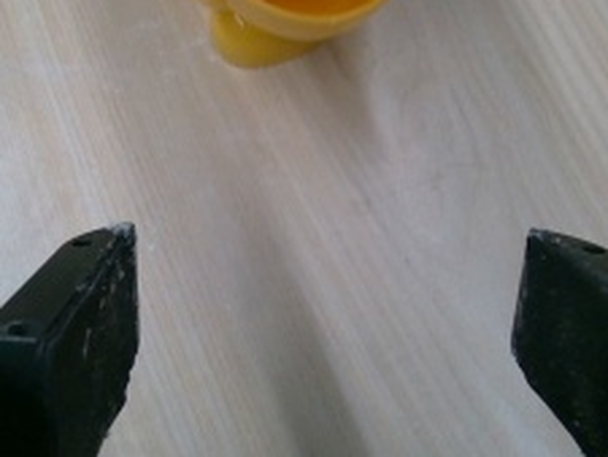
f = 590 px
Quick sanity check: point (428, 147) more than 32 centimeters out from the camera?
no
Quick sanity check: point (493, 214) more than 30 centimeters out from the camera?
no
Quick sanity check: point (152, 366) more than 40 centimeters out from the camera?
no
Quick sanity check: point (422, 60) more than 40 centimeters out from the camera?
no
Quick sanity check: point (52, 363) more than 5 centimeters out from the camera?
yes
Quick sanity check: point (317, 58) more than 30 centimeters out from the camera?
no
